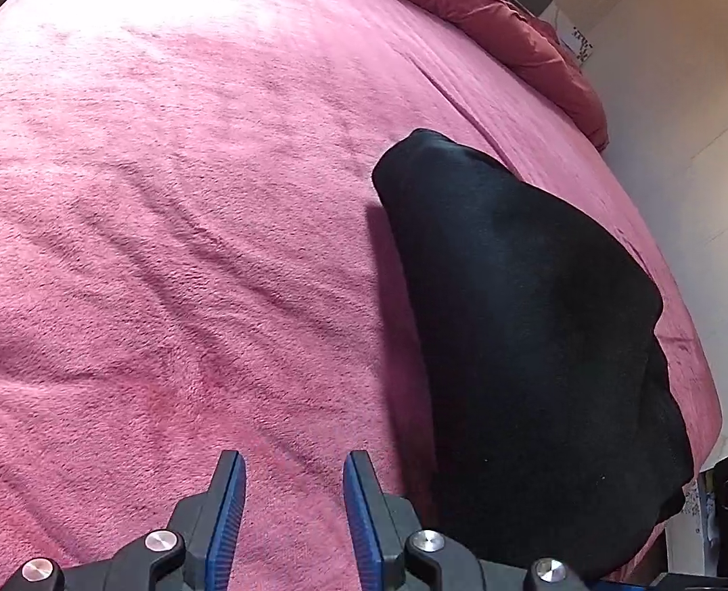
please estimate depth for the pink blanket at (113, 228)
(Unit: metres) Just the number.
0.160

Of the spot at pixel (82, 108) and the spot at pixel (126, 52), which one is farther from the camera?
spot at pixel (126, 52)

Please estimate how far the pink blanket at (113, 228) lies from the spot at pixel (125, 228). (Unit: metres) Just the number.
0.006

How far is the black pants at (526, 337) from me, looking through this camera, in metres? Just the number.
0.167

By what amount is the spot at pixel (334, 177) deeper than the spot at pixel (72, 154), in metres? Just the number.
0.091

